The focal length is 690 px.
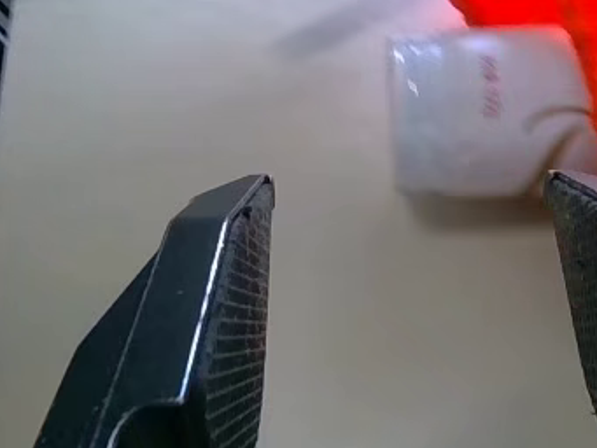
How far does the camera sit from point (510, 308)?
0.155 meters

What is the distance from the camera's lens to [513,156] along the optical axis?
16.7cm

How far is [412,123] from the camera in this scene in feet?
0.570

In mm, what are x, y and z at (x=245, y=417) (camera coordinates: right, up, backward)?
(-5, -21, -76)

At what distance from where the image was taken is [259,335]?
0.282ft

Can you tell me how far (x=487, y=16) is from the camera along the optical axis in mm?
194

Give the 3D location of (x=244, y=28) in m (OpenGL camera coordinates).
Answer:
(-0.019, 0.069, -0.239)

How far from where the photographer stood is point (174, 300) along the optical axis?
69 mm

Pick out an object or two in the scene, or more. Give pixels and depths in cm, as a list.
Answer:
- cap (478, 112): 16.8 cm

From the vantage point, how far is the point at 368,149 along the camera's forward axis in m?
0.196

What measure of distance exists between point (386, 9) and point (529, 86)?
8.3 cm

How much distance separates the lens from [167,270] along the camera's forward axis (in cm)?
7.3
